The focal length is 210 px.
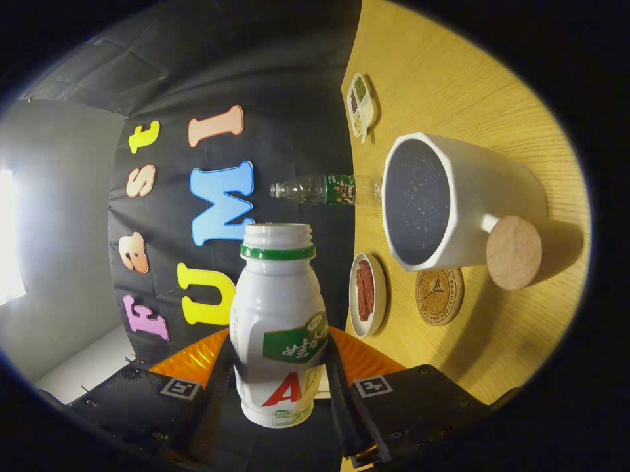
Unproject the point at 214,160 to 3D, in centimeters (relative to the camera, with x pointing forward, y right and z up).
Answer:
(76.8, -40.1, 36.3)

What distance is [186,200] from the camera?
0.795 metres

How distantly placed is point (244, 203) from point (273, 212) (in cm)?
12.1

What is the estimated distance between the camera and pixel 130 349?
3.350 ft

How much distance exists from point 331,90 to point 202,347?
99.3 cm

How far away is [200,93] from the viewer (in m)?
0.708

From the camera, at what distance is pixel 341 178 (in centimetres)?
36.7

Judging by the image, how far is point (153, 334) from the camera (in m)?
0.850

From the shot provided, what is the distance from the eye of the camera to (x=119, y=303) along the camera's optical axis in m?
0.870

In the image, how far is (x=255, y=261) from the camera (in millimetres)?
97

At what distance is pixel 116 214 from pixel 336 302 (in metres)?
1.302

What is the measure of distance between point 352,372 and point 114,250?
1.430 m

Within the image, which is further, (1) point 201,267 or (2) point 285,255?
(1) point 201,267

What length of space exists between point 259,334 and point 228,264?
78.4 centimetres

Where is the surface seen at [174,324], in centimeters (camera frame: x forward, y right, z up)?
(83.9, -70.4, -52.7)

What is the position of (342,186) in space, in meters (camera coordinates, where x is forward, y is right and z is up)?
(0.363, 0.049, 0.098)

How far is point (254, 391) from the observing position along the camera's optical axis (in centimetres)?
9.4

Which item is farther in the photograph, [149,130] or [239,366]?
[149,130]

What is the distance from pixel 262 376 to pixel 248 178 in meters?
0.790

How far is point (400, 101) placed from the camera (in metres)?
0.262

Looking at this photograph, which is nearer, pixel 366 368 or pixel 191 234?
pixel 366 368
